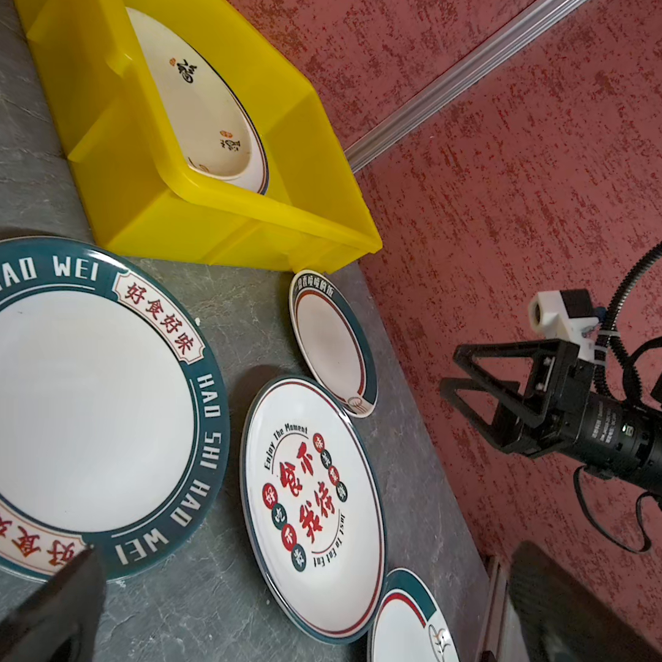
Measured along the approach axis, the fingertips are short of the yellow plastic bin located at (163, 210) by 20.9 cm.
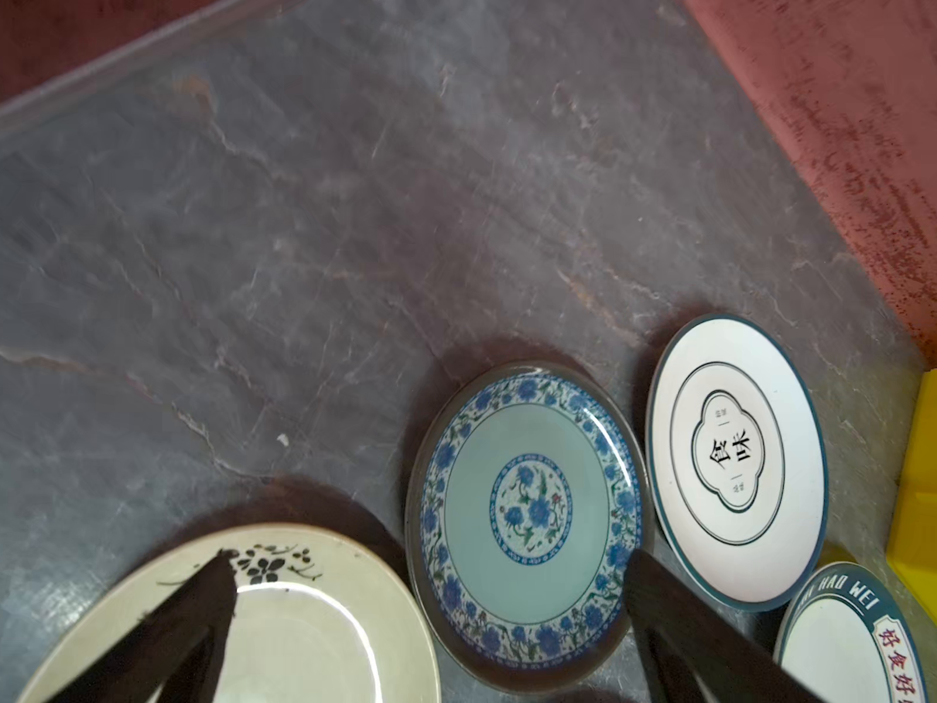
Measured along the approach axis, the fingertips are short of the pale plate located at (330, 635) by 3.8 cm.
